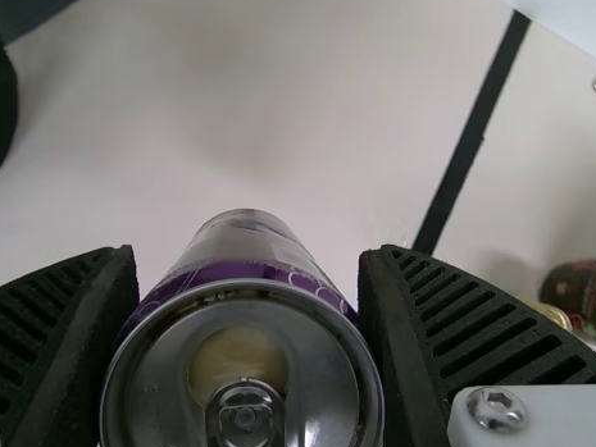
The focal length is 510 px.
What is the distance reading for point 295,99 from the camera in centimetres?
38.6

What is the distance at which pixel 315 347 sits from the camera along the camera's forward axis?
0.316ft

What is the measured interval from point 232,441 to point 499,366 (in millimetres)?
47

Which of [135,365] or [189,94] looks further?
[189,94]

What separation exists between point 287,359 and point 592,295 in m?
0.323

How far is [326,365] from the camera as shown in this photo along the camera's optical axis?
96 millimetres

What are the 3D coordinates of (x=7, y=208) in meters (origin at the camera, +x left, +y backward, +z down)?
(0.201, -0.341, -0.011)

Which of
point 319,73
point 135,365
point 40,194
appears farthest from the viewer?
point 319,73

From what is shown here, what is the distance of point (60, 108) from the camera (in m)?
0.353

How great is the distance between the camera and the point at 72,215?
34.9cm

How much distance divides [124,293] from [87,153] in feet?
0.910

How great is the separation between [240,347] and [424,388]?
0.116 ft

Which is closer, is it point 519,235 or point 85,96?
point 85,96

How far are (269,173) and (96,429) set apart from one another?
0.296 meters

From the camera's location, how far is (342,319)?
0.096 m

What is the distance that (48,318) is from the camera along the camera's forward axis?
0.090 m

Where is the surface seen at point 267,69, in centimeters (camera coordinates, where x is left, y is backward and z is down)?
(2.4, -38.4, -11.7)

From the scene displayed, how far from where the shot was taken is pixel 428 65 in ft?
1.343

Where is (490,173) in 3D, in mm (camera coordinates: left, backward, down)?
(-156, -413, -41)

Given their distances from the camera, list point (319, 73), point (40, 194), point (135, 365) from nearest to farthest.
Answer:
point (135, 365) < point (40, 194) < point (319, 73)

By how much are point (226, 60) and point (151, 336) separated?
321mm

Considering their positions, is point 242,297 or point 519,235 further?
point 519,235

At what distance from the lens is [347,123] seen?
39.3 cm
